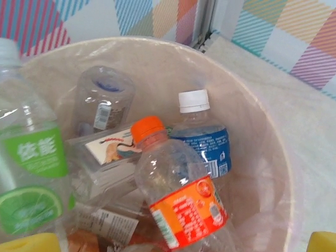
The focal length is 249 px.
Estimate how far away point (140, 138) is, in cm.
21.4
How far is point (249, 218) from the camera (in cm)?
22.2
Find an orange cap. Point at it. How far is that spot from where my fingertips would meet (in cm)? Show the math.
Where the fingertips would meet: at (183, 245), depth: about 9.3 cm
Orange cap: at (148, 128), depth: about 21.2 cm
Forward = object depth - fingertip depth = 21.2 - 9.3 = 11.9 cm
Right of the fingertips: about -2.9 cm
Down from the fingertips: about -5.5 cm
Straight-line distance = sqrt(forward^2 + right^2 + down^2) = sqrt(11.9^2 + (-2.9)^2 + (-5.5)^2) = 13.4 cm
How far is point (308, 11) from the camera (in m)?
0.496
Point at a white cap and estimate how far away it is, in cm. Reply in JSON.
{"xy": [194, 102], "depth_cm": 24.0}
